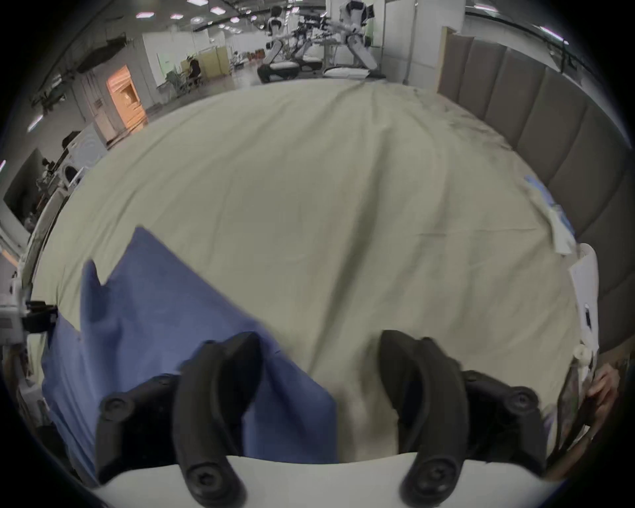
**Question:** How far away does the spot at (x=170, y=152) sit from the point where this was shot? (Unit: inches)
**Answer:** The estimated depth of the spot at (x=170, y=152) from the camera is 9.2 inches.

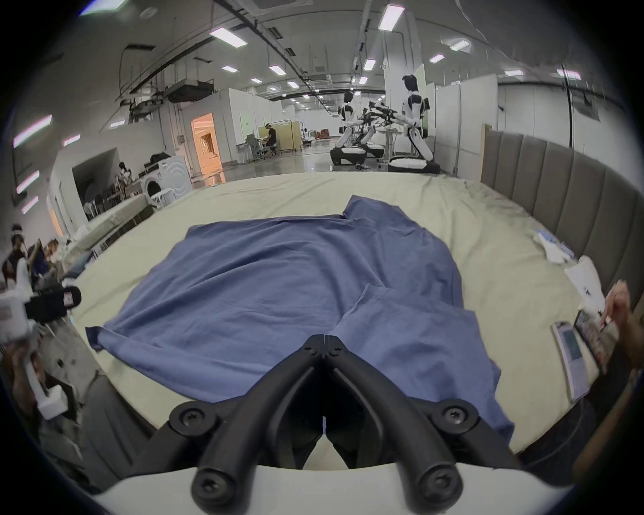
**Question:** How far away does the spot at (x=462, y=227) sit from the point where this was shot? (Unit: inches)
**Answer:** The estimated depth of the spot at (x=462, y=227) from the camera is 15.6 inches.

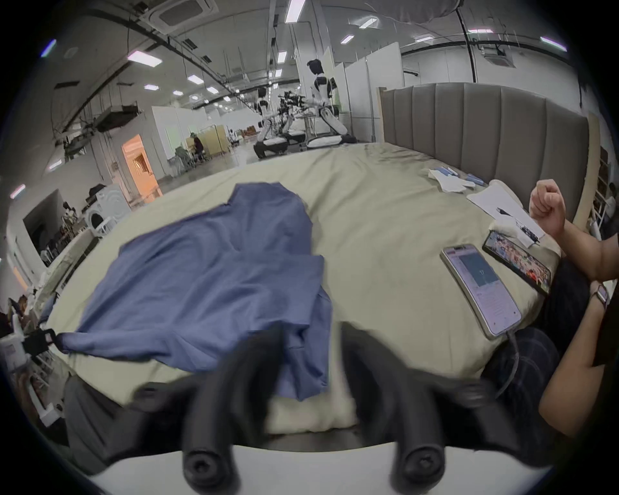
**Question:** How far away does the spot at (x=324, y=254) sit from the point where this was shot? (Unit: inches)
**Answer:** The estimated depth of the spot at (x=324, y=254) from the camera is 10.8 inches.

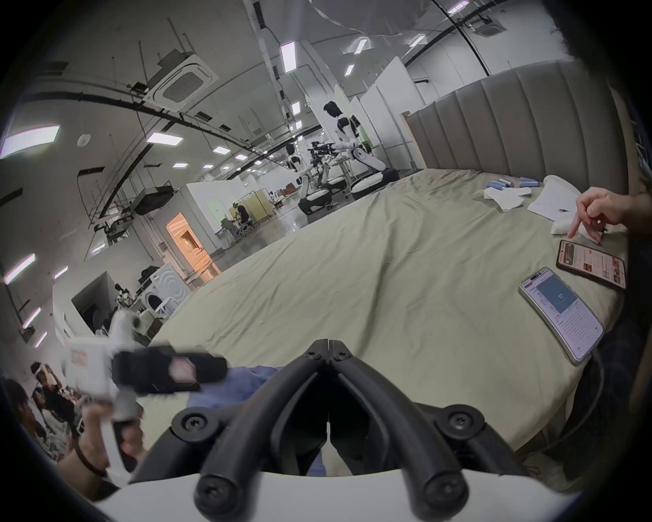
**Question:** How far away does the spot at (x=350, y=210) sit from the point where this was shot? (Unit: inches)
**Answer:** The estimated depth of the spot at (x=350, y=210) from the camera is 37.5 inches.

